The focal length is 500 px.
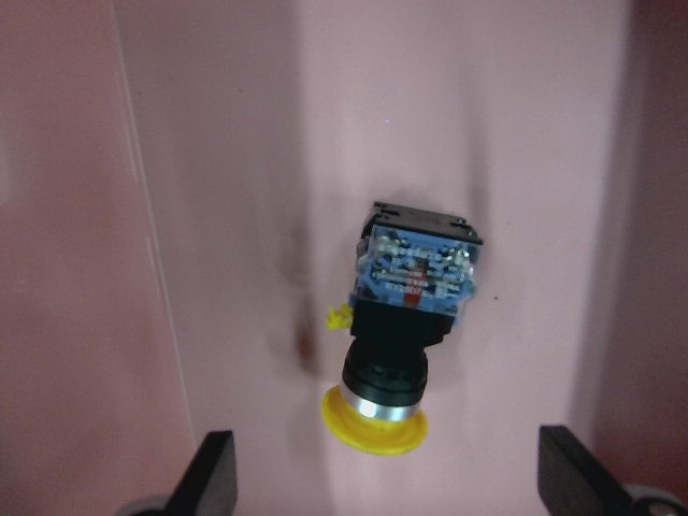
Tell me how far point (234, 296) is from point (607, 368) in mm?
144

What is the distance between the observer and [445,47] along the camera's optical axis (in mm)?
151

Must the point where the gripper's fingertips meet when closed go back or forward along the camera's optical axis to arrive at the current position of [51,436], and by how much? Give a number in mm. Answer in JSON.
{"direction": "back", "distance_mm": 30}

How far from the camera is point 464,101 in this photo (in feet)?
0.513

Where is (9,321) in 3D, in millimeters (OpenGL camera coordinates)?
(-79, -15, -117)

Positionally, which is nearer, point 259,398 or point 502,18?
point 502,18

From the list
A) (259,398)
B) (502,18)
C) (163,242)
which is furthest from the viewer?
(259,398)

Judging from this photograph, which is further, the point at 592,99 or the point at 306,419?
the point at 306,419

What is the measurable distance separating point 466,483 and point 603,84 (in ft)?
0.533

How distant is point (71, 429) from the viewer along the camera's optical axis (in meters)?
0.138

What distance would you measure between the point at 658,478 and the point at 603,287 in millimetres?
95

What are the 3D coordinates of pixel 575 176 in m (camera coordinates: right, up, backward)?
(0.076, 0.027, -0.164)

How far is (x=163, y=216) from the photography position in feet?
0.565

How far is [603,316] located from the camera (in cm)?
18.2

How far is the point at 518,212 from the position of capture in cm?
16.9

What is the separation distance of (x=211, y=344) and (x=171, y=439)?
4.1 centimetres

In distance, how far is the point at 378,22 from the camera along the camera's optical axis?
0.488 feet

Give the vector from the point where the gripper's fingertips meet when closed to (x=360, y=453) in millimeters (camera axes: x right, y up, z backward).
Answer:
(-6, -23, -47)

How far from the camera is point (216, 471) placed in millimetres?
124

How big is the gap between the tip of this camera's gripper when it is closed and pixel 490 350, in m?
0.056

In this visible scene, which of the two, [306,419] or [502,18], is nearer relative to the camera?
[502,18]

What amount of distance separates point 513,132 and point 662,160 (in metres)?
0.050

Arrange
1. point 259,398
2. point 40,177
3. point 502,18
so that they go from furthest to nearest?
1. point 259,398
2. point 502,18
3. point 40,177

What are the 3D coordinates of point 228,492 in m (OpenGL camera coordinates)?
(-0.032, -0.065, -0.138)

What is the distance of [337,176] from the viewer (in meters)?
0.166

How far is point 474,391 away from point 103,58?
0.173 m

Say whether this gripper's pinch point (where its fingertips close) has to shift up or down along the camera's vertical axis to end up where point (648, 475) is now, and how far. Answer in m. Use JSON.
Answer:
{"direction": "down", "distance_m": 0.032}
